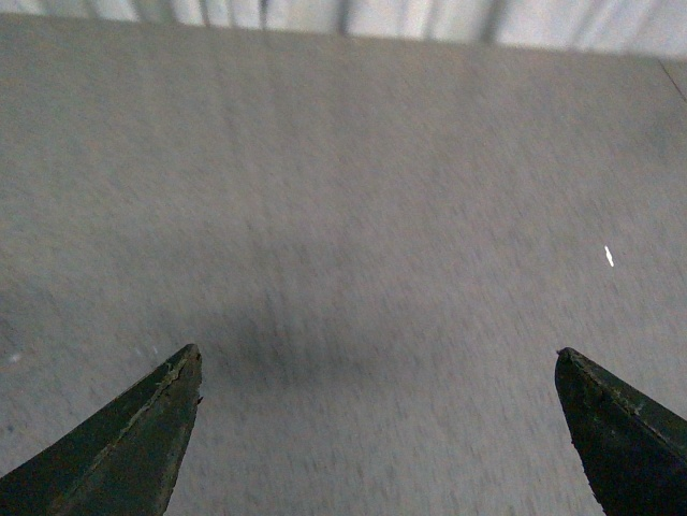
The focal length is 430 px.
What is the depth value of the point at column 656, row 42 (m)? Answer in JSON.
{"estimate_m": 0.543}
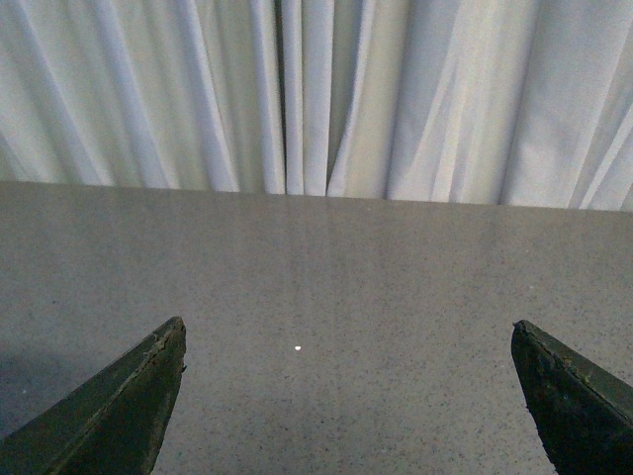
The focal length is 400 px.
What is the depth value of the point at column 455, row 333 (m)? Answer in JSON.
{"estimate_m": 0.418}
